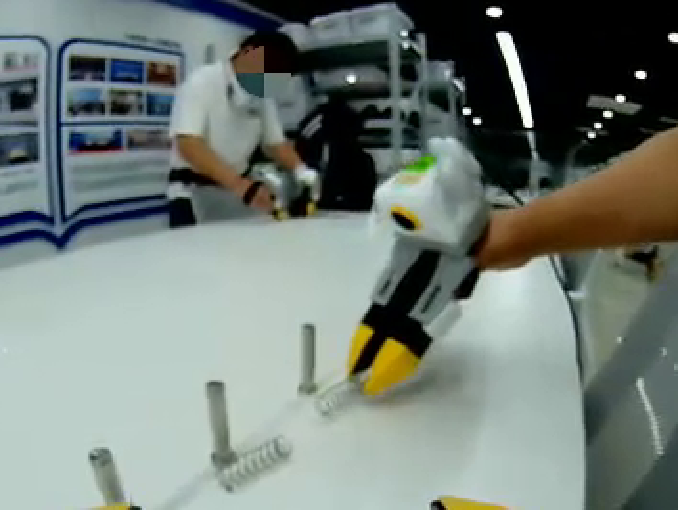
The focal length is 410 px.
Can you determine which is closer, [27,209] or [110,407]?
[110,407]

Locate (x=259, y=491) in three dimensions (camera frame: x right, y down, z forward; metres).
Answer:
(-0.044, 0.139, 0.207)

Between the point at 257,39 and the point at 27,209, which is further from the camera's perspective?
the point at 27,209

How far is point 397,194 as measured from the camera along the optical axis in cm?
30.0

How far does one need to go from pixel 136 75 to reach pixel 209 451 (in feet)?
8.61

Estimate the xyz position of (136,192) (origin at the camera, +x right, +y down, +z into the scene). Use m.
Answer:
(-1.255, -0.432, 2.330)

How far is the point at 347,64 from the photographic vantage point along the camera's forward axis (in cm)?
272.3

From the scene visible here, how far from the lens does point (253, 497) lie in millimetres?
202

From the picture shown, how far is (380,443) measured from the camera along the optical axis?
0.853 ft

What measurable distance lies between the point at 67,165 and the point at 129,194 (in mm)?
471

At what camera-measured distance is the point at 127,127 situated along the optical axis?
2.20 meters

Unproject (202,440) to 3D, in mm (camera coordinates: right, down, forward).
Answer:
(-94, 129, 251)

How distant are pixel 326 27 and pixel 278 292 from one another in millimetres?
2356

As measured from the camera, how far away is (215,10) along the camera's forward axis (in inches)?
104.53

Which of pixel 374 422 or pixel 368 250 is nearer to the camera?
pixel 374 422

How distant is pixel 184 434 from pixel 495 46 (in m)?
5.06

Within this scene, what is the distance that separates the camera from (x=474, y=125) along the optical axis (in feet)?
14.76

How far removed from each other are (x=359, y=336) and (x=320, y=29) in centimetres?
259.6

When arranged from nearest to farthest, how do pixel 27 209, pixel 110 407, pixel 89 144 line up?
pixel 110 407, pixel 27 209, pixel 89 144

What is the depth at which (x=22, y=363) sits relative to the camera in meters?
0.33

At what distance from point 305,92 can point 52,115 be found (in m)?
2.05

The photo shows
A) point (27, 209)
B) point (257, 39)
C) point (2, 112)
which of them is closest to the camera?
point (257, 39)

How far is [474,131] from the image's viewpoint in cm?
447.1
